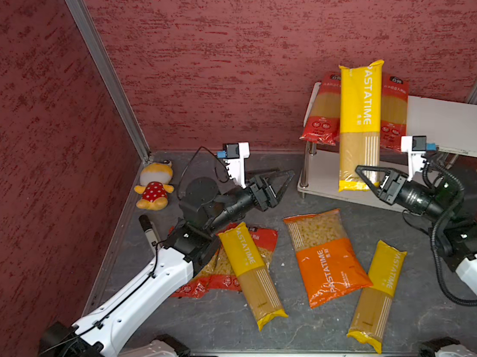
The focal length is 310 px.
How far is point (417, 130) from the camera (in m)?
0.814
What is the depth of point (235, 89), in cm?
103.6
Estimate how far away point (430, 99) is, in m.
0.906
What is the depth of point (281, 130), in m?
1.175
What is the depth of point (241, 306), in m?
0.858
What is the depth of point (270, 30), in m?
0.881
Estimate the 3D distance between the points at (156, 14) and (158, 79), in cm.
21.3
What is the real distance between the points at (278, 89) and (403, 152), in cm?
54.7
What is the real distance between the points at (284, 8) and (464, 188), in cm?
65.5
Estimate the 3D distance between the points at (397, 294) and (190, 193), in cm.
66.9
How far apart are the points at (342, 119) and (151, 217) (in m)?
0.718
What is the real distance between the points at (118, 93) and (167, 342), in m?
0.796
